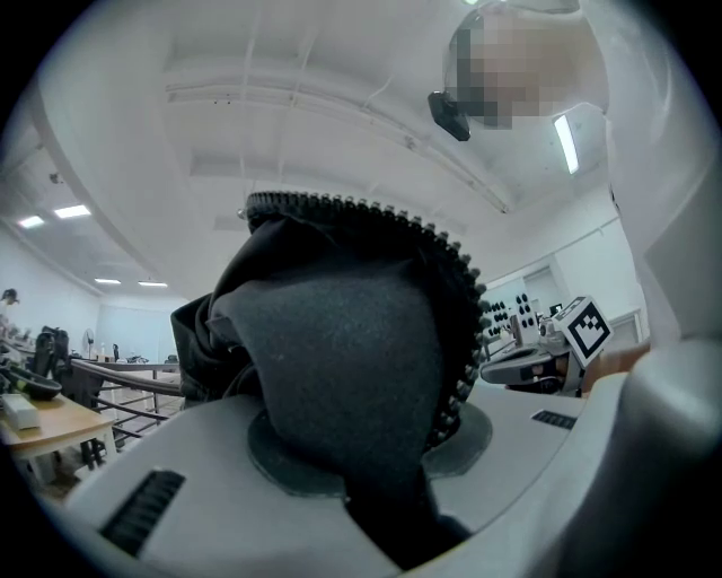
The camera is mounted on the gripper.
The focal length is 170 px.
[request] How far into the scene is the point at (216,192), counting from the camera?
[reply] 209cm
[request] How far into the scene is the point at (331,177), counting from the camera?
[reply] 237cm
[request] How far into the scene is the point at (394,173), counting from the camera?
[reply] 237cm
